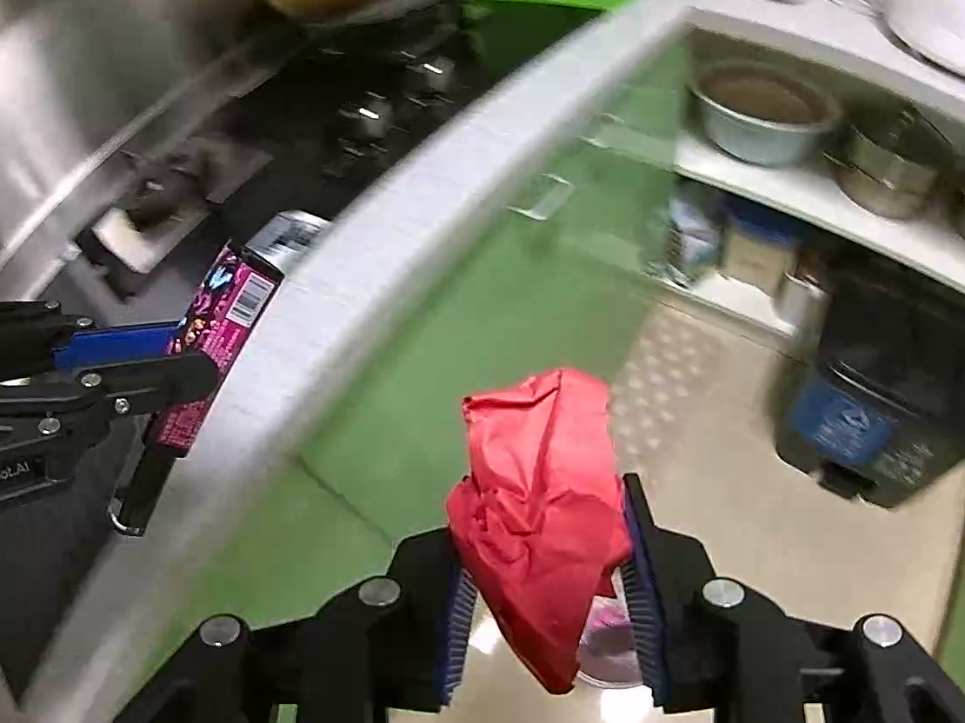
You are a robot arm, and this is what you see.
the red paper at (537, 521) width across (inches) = 1.2
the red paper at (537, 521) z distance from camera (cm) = 9.2
